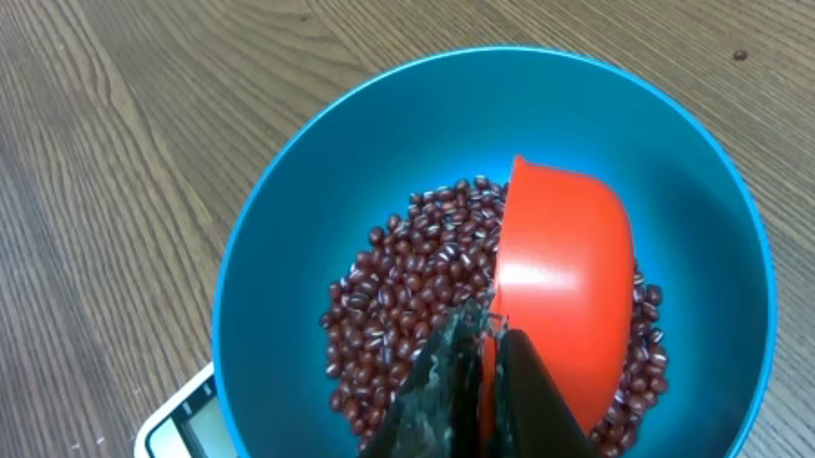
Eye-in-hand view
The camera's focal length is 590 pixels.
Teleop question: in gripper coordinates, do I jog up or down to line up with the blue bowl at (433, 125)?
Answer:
down
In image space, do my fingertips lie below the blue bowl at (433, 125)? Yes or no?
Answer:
yes
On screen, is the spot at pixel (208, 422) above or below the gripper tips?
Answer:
below
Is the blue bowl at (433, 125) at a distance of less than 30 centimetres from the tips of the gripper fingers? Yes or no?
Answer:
yes
